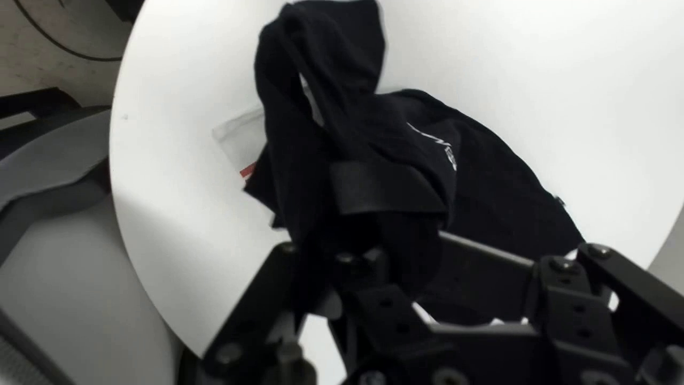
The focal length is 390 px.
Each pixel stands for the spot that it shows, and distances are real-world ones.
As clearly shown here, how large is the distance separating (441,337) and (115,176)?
1.697 feet

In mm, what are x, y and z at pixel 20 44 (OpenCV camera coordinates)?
(-864, -400, 1055)

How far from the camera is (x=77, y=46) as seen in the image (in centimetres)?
107.8

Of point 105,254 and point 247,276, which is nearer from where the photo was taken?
point 105,254

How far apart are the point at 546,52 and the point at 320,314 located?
57.4 centimetres

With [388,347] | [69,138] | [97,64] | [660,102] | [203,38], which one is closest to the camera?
[388,347]

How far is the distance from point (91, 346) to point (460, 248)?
44.6 cm

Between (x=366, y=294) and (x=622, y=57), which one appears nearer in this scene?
(x=366, y=294)

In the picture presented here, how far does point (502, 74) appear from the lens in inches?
21.24

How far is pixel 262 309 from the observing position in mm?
101

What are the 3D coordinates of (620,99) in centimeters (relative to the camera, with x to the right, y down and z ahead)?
(41.6, -14.1, 58.6)

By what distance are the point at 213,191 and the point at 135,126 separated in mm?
122

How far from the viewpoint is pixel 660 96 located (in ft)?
1.954

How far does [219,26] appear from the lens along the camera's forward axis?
45.8 cm

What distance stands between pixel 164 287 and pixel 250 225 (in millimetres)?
154

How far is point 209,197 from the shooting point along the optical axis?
52.6cm

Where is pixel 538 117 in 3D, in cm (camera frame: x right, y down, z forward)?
(28.7, -11.1, 57.2)

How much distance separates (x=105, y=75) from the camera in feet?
3.682

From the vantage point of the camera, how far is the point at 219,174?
0.518 meters

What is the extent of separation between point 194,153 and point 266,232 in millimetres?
146

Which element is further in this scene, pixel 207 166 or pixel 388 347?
pixel 207 166

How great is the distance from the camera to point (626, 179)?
637 mm

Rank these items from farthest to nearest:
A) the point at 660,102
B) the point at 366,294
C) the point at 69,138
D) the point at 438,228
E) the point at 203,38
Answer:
the point at 660,102, the point at 69,138, the point at 203,38, the point at 438,228, the point at 366,294
